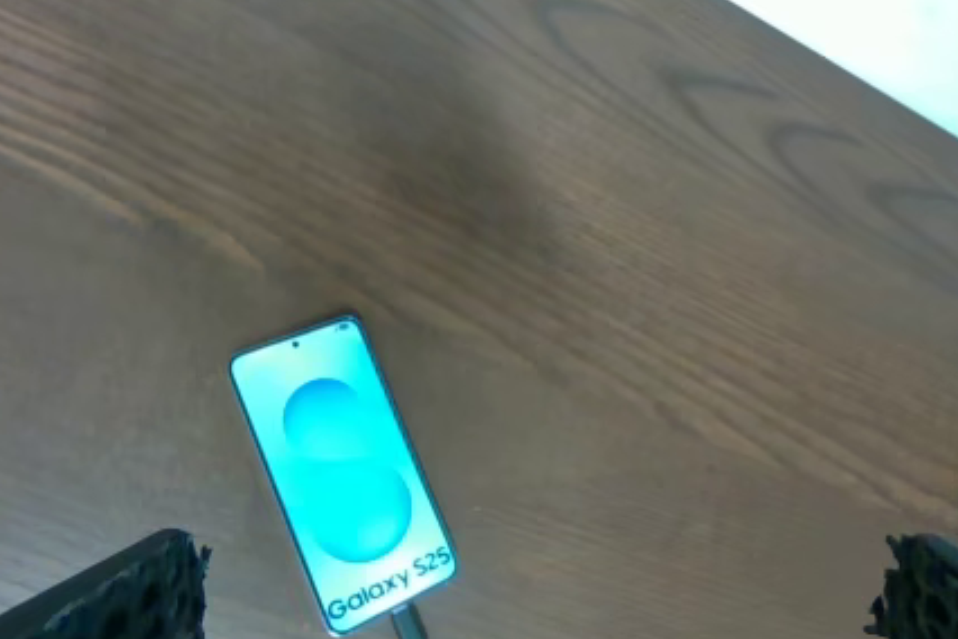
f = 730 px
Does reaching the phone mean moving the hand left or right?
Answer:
left
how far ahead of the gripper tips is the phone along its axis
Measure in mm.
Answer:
227
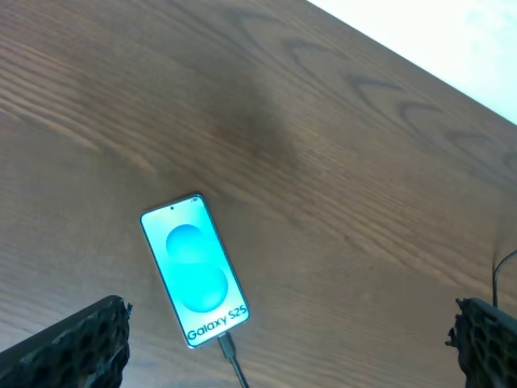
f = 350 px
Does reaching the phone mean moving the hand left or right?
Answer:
left
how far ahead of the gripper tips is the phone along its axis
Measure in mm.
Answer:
228
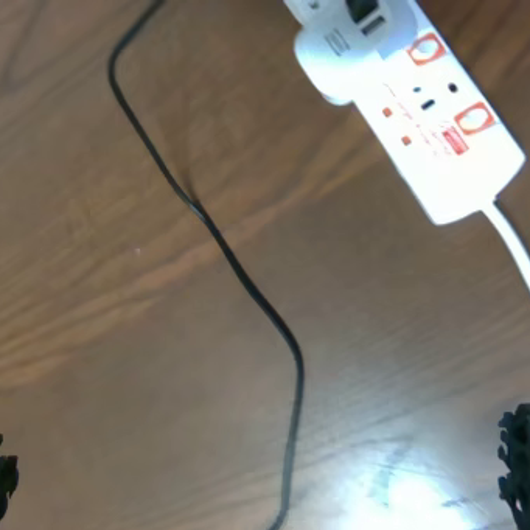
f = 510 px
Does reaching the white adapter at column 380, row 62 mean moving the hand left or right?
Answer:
right
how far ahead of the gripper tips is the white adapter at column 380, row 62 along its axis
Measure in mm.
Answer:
251
